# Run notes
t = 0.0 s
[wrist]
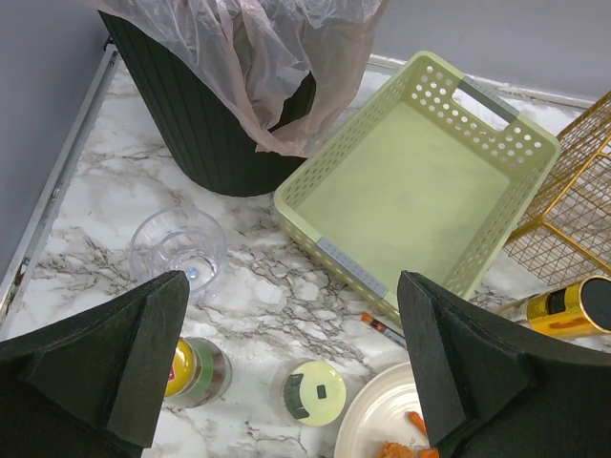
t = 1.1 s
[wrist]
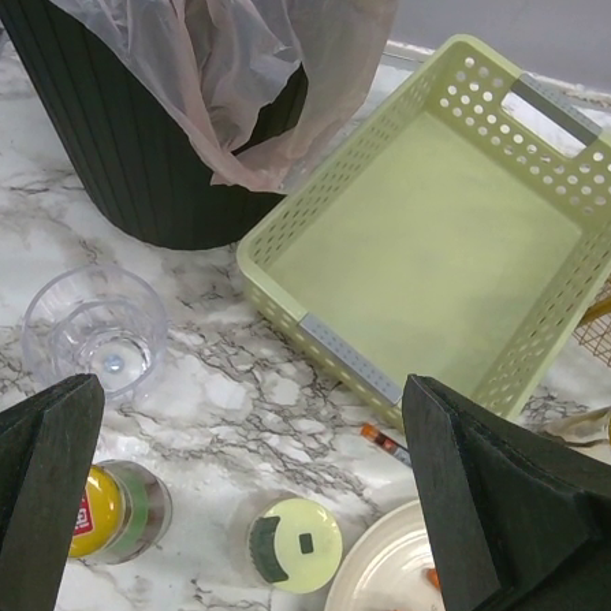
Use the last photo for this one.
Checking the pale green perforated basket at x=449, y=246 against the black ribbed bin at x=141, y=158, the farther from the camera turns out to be the pale green perforated basket.
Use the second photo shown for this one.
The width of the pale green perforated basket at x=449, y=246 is 20.9 centimetres.
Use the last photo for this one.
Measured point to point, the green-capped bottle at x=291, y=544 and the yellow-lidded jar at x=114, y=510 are 10.6 centimetres apart.
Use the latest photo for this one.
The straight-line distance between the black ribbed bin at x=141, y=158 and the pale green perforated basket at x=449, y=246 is 28.2 centimetres.
